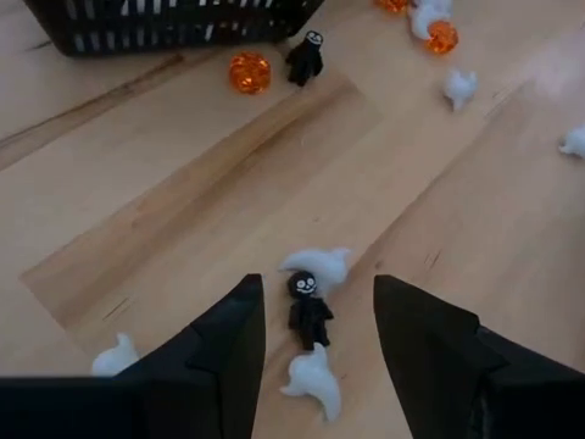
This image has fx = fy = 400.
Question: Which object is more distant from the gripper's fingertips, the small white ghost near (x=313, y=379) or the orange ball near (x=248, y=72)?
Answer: The orange ball

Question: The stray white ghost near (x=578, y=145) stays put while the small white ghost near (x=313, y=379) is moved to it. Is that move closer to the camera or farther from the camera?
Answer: Farther

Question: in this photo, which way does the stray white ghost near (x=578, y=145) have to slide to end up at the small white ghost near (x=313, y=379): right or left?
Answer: Left

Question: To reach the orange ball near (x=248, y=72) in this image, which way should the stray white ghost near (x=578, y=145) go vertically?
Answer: Up

